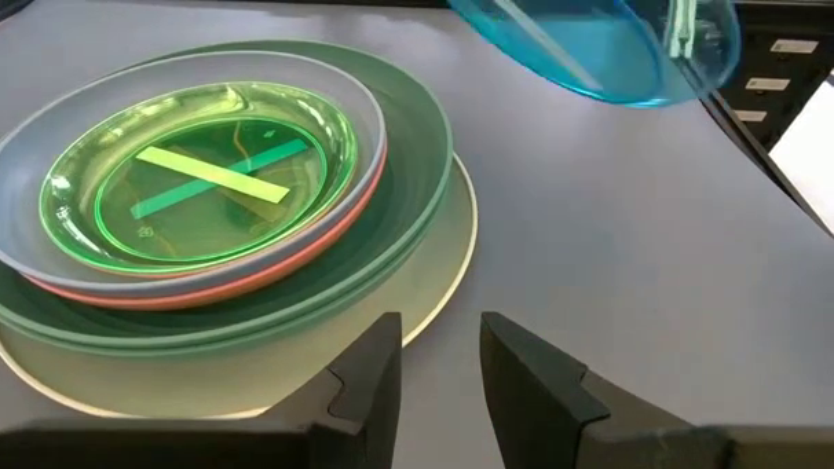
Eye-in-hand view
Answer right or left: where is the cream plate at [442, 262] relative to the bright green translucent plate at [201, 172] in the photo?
right
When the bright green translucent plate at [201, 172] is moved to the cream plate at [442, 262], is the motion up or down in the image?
down
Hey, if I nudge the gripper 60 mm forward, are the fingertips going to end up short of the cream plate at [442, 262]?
Yep.
